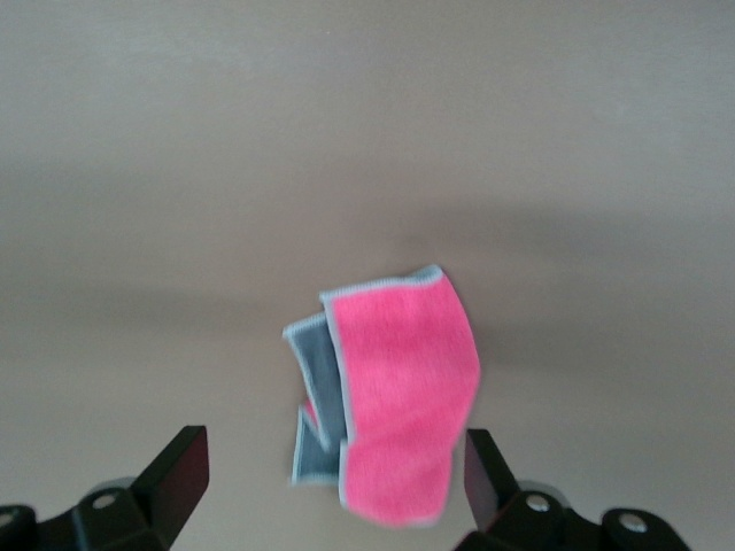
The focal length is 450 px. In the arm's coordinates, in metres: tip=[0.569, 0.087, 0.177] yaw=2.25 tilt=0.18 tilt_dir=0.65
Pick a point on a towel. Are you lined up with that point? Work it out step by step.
Towel: pixel (388, 362)
Spot straight below the gripper: (354, 290)
Offset right in the picture ≈ 0.025 m
Offset up in the picture ≈ -0.057 m
Picture right, in the arm's axes = (cos(yaw), sin(yaw)) = (cos(2.25), sin(2.25)) = (-0.628, 0.778)
Picture up, in the arm's axes = (-sin(yaw), cos(yaw)) = (-0.778, -0.628)
Move = offset right * picture right + offset up * picture up = 0.025 * (-0.628, 0.778) + (-0.057) * (-0.778, -0.628) = (0.029, 0.055) m
Goal = tip + move = (0.569, 0.087) + (0.029, 0.055) = (0.598, 0.142) m
Length of the move = sqrt(0.029^2 + 0.055^2) = 0.062 m
Lined up (within 0.02 m)? 0.062 >= 0.02, so no
